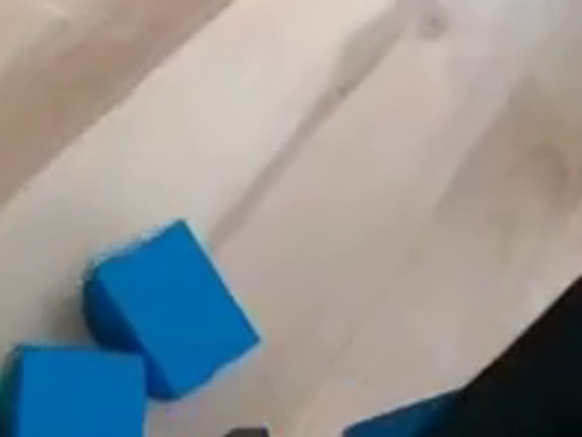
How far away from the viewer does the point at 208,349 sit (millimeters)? 233 millimeters
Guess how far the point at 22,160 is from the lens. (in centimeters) 24.8 centimeters
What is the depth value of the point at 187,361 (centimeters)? 22.9 centimeters
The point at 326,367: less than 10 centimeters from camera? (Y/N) N
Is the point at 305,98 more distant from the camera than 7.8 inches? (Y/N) Y
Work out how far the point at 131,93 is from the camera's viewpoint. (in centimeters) 27.2 centimeters
